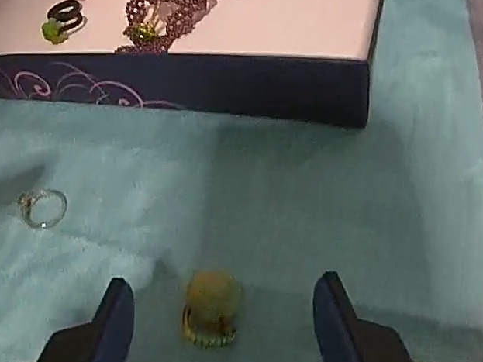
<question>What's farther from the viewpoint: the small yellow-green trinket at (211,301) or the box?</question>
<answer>The box is more distant.</answer>
